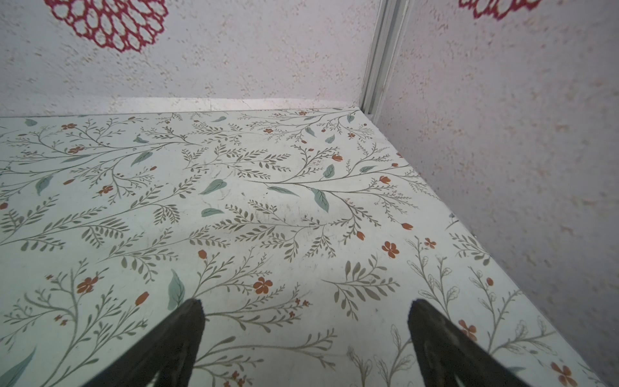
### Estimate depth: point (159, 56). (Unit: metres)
Close to 0.374 metres.

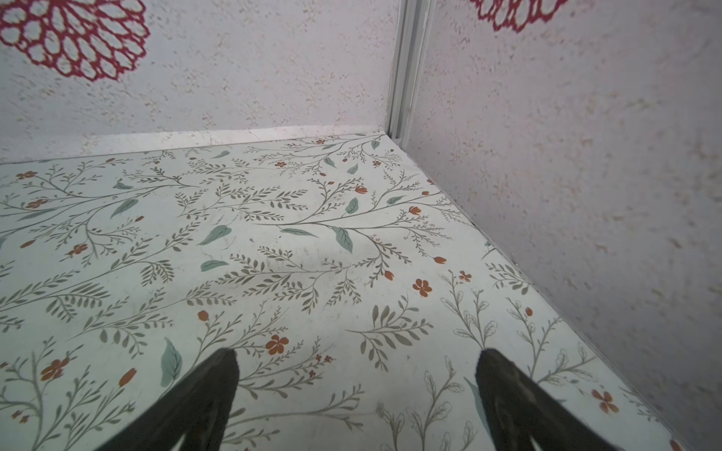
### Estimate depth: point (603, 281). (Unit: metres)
Close to 0.229 metres.

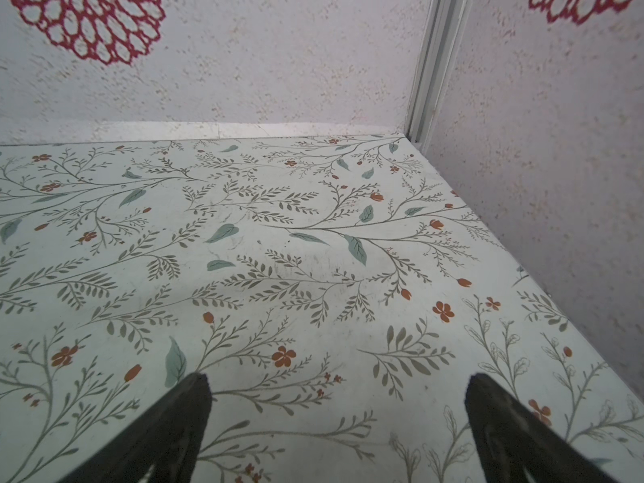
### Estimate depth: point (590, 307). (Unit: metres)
Close to 0.239 metres.

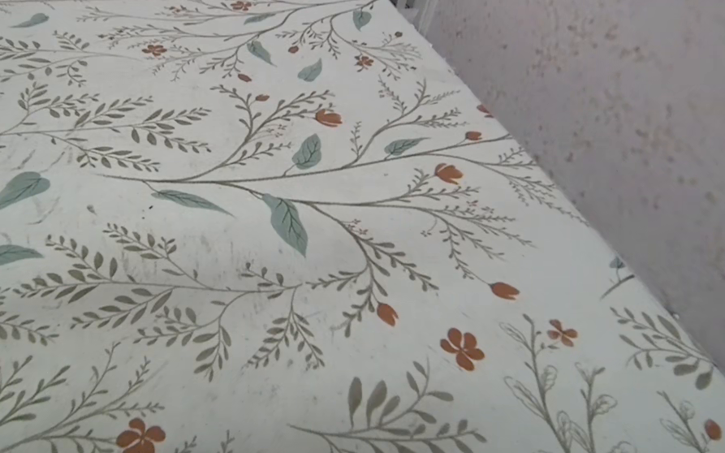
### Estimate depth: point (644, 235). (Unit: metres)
Close to 0.348 metres.

